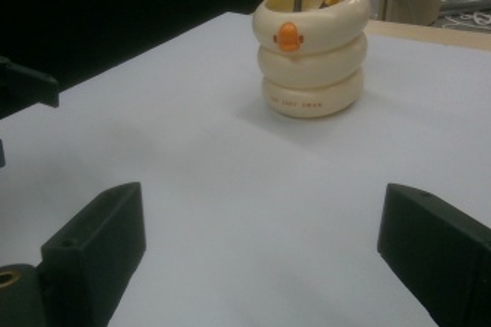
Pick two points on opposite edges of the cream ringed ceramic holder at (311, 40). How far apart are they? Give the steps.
Actual size ≈ 9.2 cm
Edges: (259, 59), (363, 59)
Size in the image = 363 - 259 = 104 px
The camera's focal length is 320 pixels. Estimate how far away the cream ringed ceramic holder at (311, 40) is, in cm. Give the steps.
Distance = focal length × actual size / size in the image = 320 × 9.2 / 104 = 28.3 cm
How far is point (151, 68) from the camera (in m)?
0.479
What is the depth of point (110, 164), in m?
0.324
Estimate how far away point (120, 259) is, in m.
0.081
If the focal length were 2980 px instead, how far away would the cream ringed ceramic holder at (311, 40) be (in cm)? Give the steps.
Distance = focal length × actual size / size in the image = 2980 × 9.2 / 104 = 263.6 cm
